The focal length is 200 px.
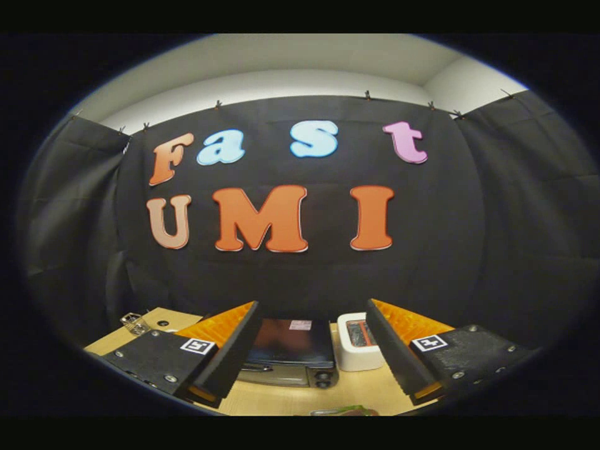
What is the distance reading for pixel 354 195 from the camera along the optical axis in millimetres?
738

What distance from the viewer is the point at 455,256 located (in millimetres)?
711

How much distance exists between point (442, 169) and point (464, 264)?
1.690 feet

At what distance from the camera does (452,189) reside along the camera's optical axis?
0.71 meters

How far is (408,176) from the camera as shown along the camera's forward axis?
72.7 cm

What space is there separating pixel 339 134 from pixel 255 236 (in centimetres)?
56.9

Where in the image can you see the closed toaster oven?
(291, 352)

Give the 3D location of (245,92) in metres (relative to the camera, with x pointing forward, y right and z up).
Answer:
(0.865, -0.313, 0.829)

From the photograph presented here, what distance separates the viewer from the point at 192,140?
0.79 metres

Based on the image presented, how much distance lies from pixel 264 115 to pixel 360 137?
423 mm

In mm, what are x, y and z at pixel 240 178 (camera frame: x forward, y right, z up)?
(769, -235, 211)

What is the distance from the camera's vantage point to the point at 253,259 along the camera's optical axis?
771mm

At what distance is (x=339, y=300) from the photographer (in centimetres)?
74.8

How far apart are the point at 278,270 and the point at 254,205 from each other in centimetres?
29.6

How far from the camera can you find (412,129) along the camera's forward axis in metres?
0.73
